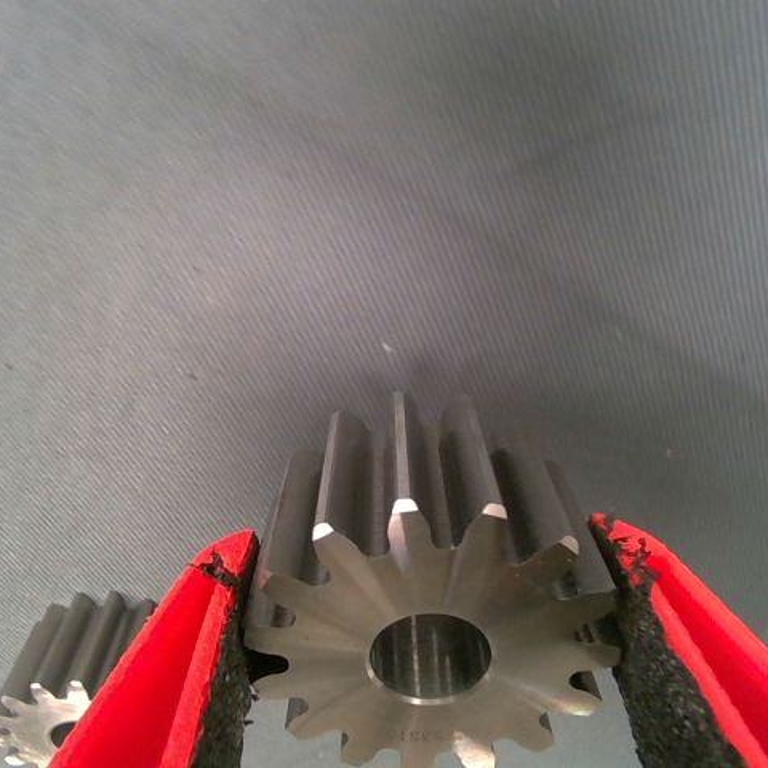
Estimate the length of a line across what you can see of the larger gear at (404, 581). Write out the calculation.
Actual size ≈ 4.3 cm
Endpoints: (257, 572), (613, 594)
Size in pixels = √((613 - 257)² + (594 - 572)²) = 357 px
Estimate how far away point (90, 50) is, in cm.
8.9
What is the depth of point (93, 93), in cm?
9.2
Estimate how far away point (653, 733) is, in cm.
7.1
